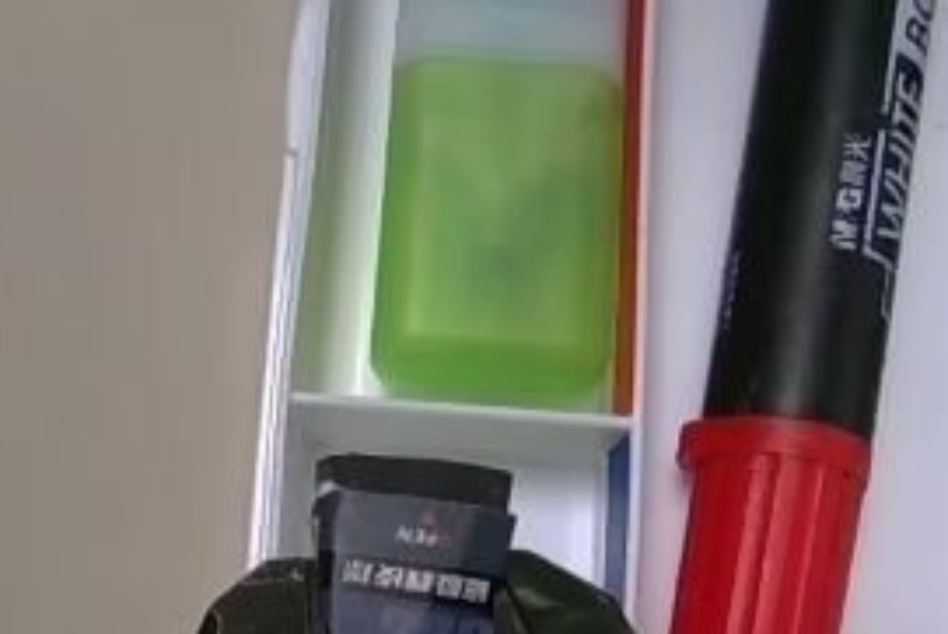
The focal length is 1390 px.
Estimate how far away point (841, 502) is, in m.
0.136
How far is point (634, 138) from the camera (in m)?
0.145
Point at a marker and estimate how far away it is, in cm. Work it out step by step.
Location: (774, 453)
Edge pixels: (739, 198), (901, 223)
Apparent size = sqrt((901 - 739)^2 + (223 - 198)^2) = 164 px
True size: about 1.6 cm
Distance = focal length * true size / apparent size = 1390 * 1.6 / 164 = 13.6 cm
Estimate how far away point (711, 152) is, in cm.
15.4
